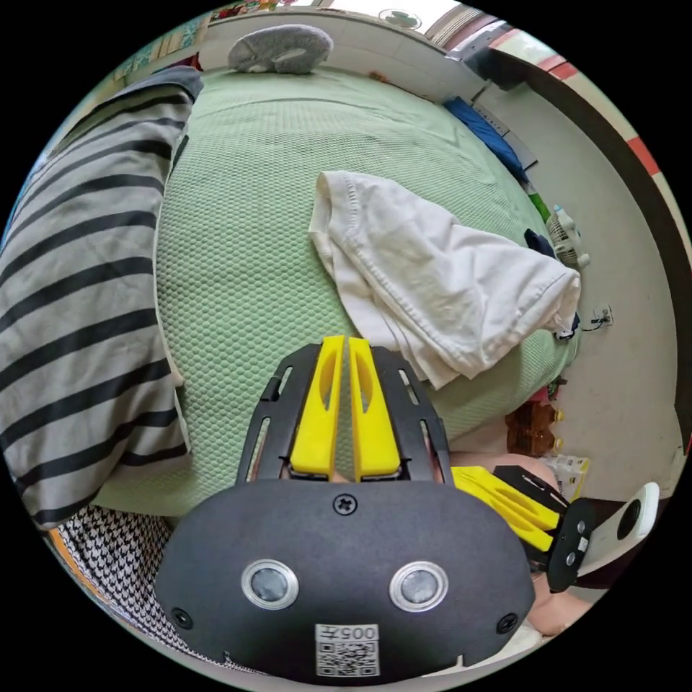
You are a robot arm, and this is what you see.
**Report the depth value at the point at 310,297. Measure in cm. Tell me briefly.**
The camera is 21 centimetres from the point at 310,297.

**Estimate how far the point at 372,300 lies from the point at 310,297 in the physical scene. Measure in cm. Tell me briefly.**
Looks like 7 centimetres.

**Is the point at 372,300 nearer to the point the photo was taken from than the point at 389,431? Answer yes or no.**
no

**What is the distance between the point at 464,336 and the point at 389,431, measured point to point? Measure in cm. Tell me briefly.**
roughly 17 centimetres

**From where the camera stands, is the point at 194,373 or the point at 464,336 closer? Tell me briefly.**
It looks like the point at 194,373 is nearer.

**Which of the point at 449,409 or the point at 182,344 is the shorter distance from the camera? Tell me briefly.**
That would be the point at 182,344.

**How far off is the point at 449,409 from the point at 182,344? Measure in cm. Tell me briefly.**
roughly 32 centimetres

